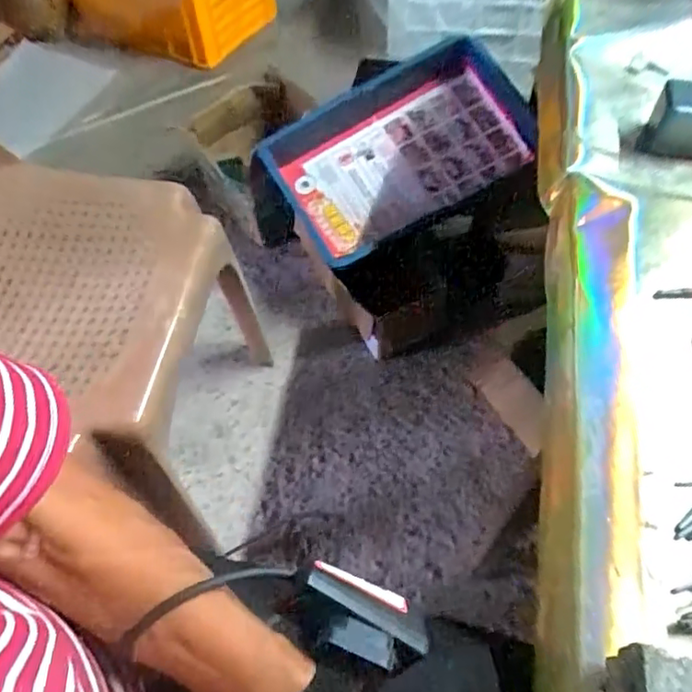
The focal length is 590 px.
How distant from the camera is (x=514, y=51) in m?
1.423

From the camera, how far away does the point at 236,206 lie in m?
1.137

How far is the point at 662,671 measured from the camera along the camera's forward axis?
27.7 cm

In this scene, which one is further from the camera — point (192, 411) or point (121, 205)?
point (192, 411)

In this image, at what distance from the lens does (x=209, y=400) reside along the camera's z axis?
39.90 inches

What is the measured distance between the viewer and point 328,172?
102.0 cm

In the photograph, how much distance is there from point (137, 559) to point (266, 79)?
39.54 inches

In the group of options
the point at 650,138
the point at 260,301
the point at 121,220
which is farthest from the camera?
the point at 260,301

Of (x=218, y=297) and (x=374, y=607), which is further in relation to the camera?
(x=218, y=297)

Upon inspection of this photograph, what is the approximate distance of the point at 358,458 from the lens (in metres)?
0.960

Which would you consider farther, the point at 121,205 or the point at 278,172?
the point at 278,172

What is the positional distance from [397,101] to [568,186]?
0.542 meters

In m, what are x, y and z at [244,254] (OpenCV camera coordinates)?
(-0.206, -0.186, 1.195)

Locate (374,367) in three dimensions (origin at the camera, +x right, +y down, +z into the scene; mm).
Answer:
(49, 38, 1036)

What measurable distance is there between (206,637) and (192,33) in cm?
130.3

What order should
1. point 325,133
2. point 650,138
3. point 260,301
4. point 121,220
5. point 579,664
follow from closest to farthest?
1. point 579,664
2. point 650,138
3. point 121,220
4. point 325,133
5. point 260,301

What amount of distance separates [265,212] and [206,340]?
27.0 cm

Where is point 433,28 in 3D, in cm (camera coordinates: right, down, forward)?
(18.7, -67.5, 125.1)

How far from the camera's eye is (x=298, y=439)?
97.3 cm

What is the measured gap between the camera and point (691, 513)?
1.197ft

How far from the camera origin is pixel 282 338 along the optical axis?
111.9cm

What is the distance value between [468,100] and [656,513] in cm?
80.0
